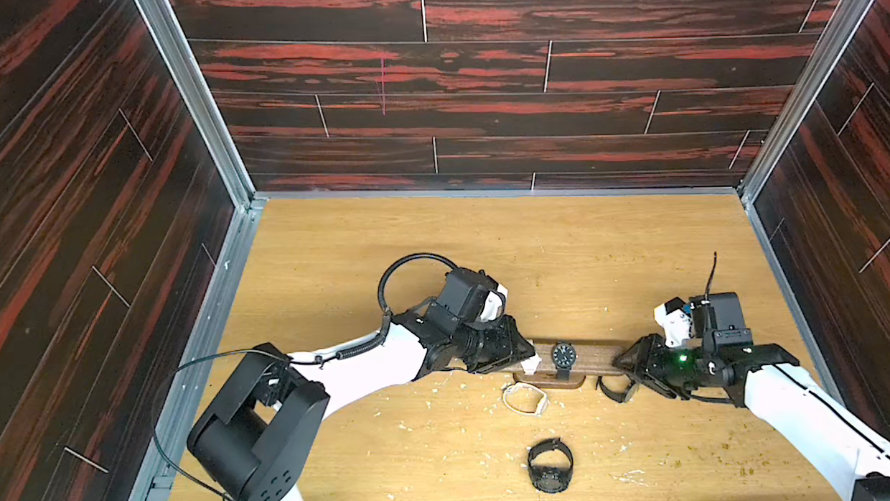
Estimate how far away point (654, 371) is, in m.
0.76
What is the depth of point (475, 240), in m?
1.14
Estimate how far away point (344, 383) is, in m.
0.52
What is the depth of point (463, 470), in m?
0.84
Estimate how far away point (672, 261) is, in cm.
110.3
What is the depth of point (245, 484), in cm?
45.3
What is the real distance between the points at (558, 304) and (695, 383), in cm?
33.8
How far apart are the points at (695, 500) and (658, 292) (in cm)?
39.0
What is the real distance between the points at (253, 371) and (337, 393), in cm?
8.2
